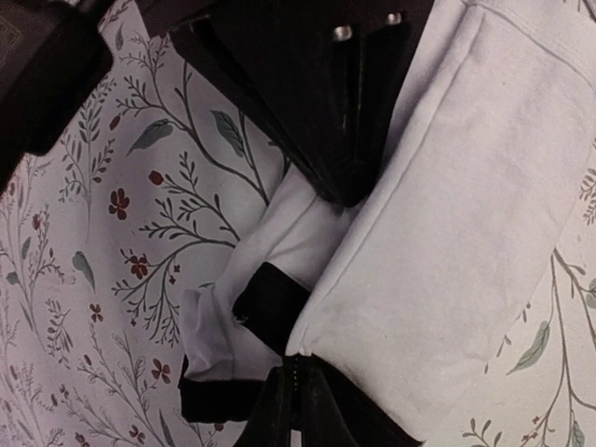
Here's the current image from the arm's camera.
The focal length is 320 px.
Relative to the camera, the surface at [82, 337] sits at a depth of 162 millimeters.
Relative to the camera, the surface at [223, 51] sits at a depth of 72 millimeters.
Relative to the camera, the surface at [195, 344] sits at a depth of 114 millimeters.
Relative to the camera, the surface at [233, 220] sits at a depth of 137 millimeters.
